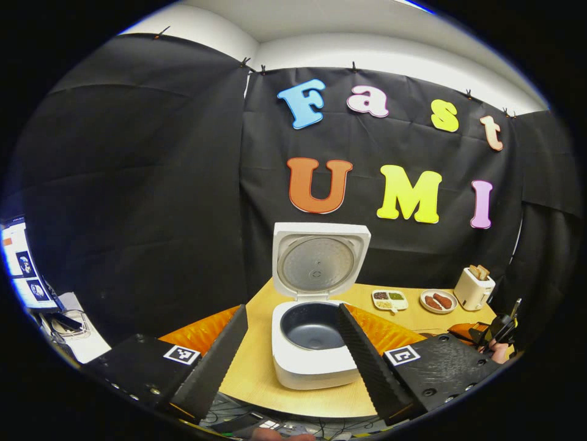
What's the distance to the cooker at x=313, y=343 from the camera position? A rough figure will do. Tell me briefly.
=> The cooker at x=313, y=343 is at a depth of 44 cm.
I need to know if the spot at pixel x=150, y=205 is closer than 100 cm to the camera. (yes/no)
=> Yes
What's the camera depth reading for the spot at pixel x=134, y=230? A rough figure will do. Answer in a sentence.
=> By my estimate, the spot at pixel x=134, y=230 is 56 cm from the camera.
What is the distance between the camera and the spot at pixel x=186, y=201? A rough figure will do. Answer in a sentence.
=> In this image, the depth of the spot at pixel x=186, y=201 is roughly 75 cm.
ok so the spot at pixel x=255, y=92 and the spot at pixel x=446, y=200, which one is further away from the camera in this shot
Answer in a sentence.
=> Between the spot at pixel x=255, y=92 and the spot at pixel x=446, y=200, the one lying at greater depth is the spot at pixel x=255, y=92.
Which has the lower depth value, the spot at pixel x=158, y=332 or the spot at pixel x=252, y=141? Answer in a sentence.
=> Of the spot at pixel x=252, y=141 and the spot at pixel x=158, y=332, the one nearer the lens is the spot at pixel x=158, y=332.
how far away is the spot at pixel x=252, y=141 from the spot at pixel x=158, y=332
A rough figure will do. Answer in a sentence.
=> A string stretched from the spot at pixel x=158, y=332 to the spot at pixel x=252, y=141 would measure 123 cm.
